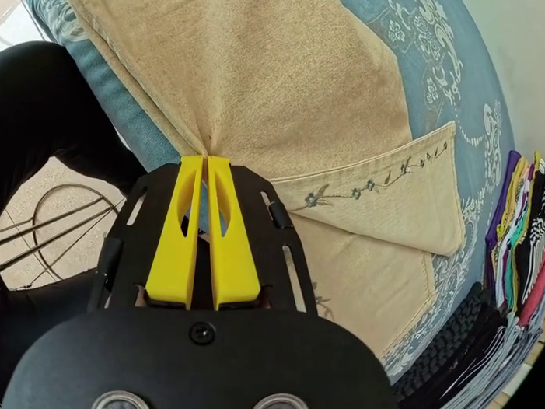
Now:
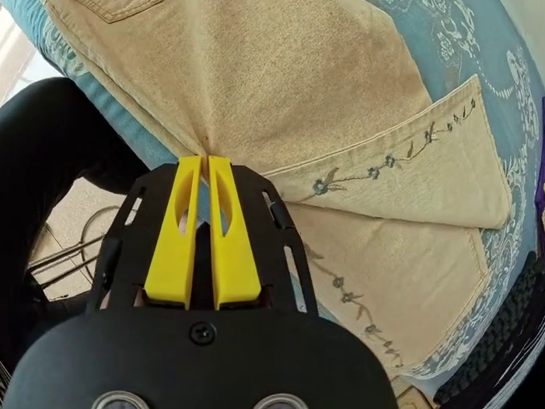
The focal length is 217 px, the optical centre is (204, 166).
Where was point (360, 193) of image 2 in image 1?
[343, 210]
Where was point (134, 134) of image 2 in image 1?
[131, 117]
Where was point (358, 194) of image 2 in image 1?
[341, 210]
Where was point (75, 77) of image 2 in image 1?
[69, 42]
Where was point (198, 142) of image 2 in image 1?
[201, 141]
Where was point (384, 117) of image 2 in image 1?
[372, 146]
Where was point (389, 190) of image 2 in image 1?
[366, 210]
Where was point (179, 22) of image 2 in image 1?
[197, 11]
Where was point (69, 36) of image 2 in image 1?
out of view
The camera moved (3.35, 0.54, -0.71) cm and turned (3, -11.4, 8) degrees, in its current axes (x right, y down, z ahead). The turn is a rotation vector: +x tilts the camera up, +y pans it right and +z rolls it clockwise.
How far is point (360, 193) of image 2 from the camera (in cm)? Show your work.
Match in image 1: (343, 210)
Lens distortion: too large to triangulate
Depth by eye ~ 14.3 cm
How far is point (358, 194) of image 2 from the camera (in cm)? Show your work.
Match in image 1: (341, 210)
Lens distortion: too large to triangulate
Depth by eye ~ 14.3 cm
